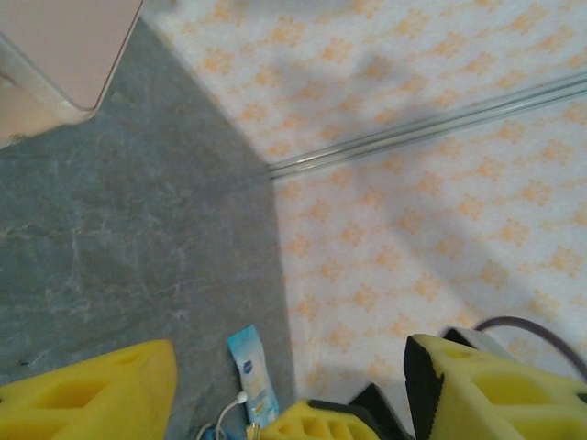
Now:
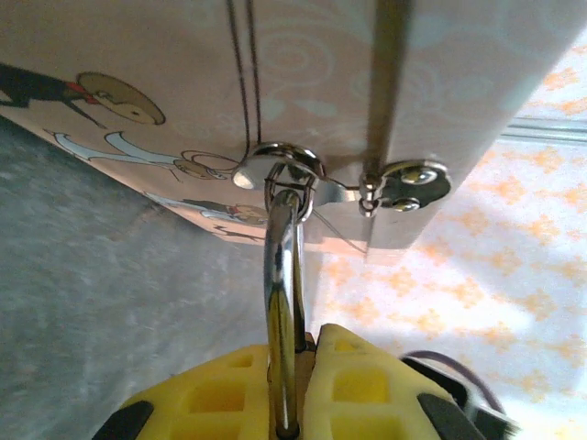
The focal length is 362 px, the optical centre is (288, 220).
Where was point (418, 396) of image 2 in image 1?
on the gripper
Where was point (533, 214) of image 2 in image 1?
[457, 197]
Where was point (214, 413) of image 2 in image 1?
on the gripper
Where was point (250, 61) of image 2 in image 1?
out of view
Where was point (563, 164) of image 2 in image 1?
[465, 147]
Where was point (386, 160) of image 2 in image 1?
out of view
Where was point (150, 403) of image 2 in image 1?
on the gripper
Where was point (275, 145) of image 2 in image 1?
out of view
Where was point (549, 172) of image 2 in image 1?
[456, 157]
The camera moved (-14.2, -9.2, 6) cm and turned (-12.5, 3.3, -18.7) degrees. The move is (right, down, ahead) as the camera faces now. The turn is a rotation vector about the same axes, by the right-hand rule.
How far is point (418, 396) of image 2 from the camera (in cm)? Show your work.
Match in image 1: it moves with the camera, so can't triangulate
Depth by eye ≈ 6.2 cm
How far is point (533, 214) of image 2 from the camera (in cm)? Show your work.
Match in image 1: (457, 197)
Lens distortion: small
With the camera's turn undone = (457, 197) rotated by (12.5, -3.3, 18.7) degrees = (447, 171)
Parallax in x = 447 - 533 = -86 px
Pixels from centre = 447 - 288 = 159 px
Depth = (focal length × move right - pixels from centre × move ahead) / parallax = (362 × (-14.2) - 159 × 6) / (-86) = (-5140.4 - 954) / (-86) = -6094.4 / (-86) = 70.9 cm
